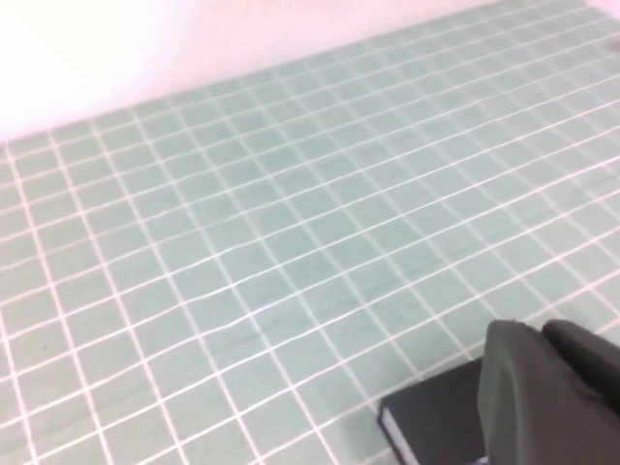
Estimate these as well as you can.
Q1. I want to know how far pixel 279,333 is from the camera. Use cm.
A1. 48.4cm

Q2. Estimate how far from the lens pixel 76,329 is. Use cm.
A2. 49.3cm

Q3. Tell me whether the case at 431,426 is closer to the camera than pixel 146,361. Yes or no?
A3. yes

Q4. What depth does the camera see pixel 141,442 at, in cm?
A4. 42.5cm

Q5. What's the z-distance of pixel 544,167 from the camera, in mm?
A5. 614mm

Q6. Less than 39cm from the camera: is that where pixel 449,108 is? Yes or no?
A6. no

